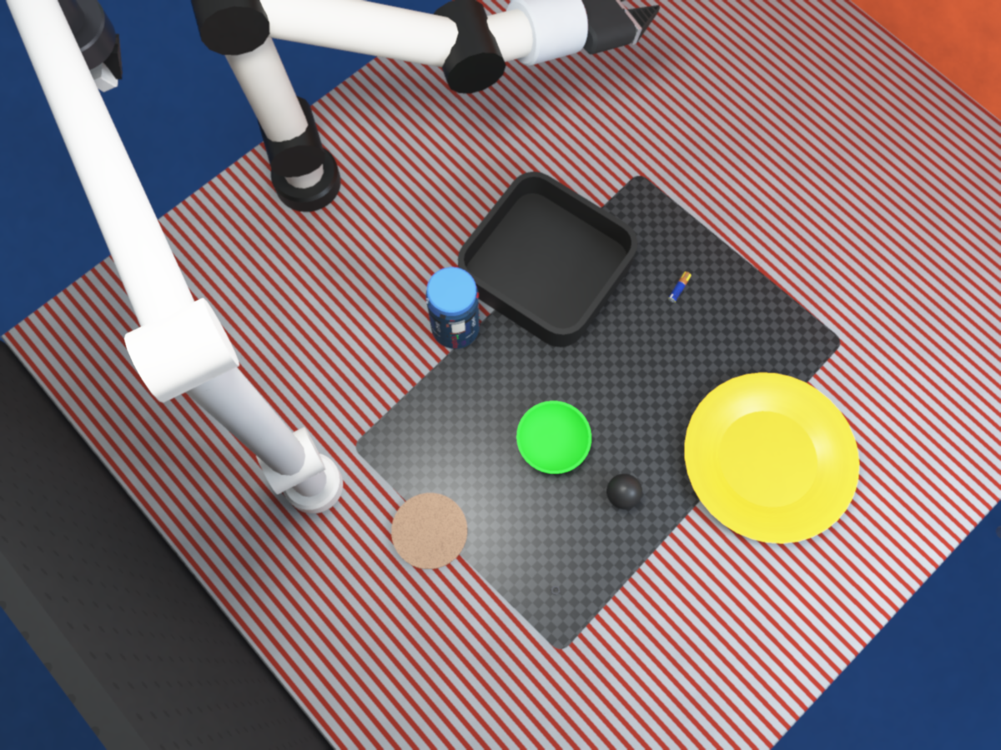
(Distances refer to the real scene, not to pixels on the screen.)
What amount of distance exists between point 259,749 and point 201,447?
0.443 metres

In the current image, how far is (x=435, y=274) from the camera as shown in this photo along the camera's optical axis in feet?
3.524

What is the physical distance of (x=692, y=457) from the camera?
1.122m

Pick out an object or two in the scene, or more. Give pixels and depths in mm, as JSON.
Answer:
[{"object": "jar", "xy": [453, 307], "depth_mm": 1061}, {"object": "bowl", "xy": [554, 437], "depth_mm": 1141}]

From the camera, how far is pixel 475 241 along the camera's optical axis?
3.878 feet

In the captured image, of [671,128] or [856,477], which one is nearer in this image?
[856,477]

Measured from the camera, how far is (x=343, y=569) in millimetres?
1094

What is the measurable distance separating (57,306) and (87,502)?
368mm

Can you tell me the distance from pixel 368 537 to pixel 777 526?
1.605 feet

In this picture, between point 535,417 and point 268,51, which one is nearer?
point 268,51

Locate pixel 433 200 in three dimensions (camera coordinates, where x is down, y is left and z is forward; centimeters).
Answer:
(-23.6, 9.1, 124.6)

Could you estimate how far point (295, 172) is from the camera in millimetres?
1150

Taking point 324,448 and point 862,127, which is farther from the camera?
point 862,127

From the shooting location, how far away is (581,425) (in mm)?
1135

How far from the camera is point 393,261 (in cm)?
121.8

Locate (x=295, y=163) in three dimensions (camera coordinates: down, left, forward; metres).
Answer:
(-0.260, 0.252, 1.134)

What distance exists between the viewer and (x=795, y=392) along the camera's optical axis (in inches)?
45.30

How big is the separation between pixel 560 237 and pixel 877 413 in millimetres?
461
